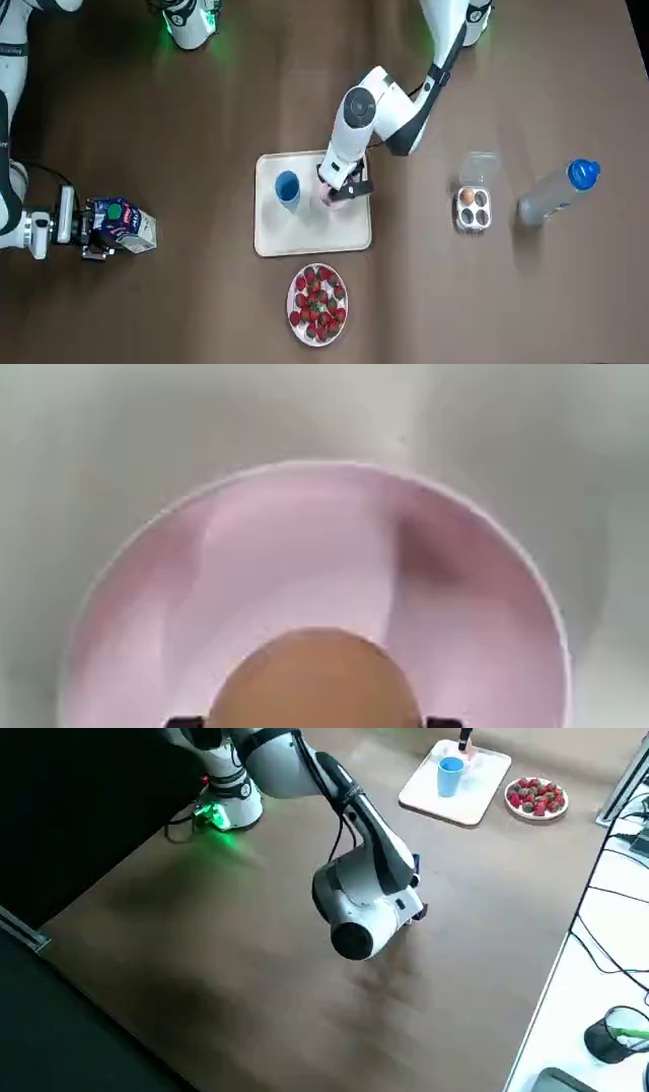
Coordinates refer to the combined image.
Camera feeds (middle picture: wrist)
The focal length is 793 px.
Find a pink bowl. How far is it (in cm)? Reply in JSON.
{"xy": [298, 546], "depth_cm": 21.9}
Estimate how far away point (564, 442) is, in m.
0.226
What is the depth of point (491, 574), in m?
0.215
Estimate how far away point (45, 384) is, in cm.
20.6
